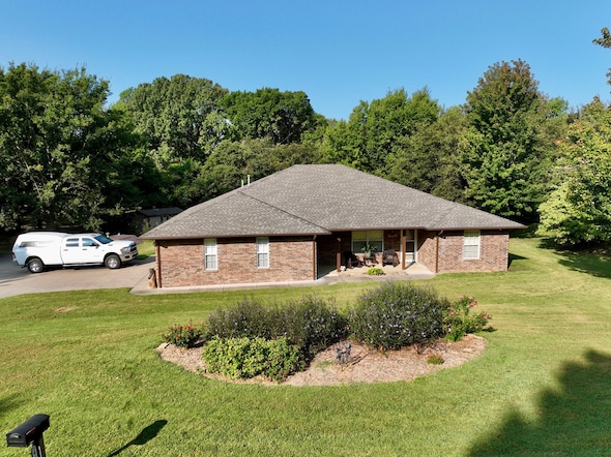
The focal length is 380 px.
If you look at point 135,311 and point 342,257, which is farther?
point 342,257

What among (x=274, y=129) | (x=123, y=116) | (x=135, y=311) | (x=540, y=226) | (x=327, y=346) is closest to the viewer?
(x=327, y=346)

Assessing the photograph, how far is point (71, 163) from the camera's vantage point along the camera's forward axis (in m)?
28.3

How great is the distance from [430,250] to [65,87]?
29108mm

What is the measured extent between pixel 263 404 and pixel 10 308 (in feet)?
38.1

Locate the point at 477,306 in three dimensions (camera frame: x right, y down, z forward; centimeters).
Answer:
(556, 252, 1200)

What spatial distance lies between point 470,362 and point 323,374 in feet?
9.70

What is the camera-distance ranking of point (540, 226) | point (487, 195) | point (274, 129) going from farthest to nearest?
point (274, 129)
point (487, 195)
point (540, 226)

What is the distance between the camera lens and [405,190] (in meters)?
21.5

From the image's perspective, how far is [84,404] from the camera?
6219mm

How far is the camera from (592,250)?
22536mm

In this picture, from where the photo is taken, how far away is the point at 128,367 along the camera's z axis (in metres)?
7.59

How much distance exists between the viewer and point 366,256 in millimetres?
19105

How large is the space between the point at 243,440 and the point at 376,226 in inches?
522

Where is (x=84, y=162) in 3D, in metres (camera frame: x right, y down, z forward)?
(-16.32, -4.86, 28.38)

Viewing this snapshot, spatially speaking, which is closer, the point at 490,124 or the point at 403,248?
the point at 403,248

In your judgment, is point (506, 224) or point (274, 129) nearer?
point (506, 224)

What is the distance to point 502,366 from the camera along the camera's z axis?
23.3ft

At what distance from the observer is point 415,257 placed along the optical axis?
65.1ft

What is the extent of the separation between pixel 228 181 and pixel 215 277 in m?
25.8

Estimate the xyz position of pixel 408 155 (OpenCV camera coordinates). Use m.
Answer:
(9.17, -6.48, 33.35)

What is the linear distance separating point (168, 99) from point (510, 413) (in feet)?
208

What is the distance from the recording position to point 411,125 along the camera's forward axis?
42507mm
